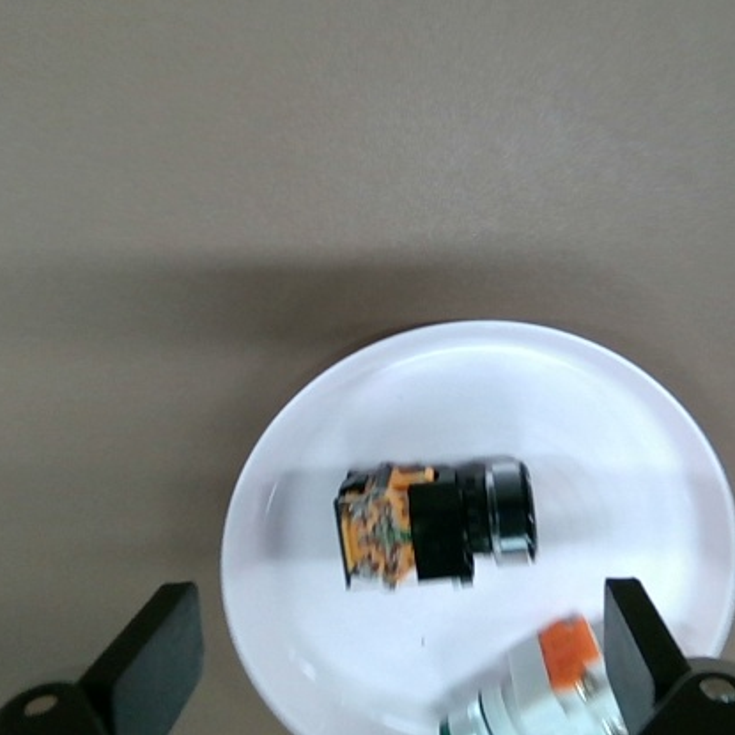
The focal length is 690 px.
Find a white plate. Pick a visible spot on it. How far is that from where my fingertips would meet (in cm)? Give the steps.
Where the fingertips would meet: at (401, 592), depth ~ 16.4 cm
White plate: at (358, 668), depth ~ 26.8 cm
Ahead = object depth - fingertip depth = 26.8 - 16.4 = 10.4 cm
Right of the fingertips ~ -2.4 cm
Down from the fingertips ~ 6.8 cm
Straight-line distance = sqrt(ahead**2 + right**2 + down**2) = sqrt(10.4**2 + (-2.4)**2 + 6.8**2) = 12.7 cm
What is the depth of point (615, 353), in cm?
24.3
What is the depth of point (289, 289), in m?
0.247
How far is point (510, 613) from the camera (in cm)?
26.8
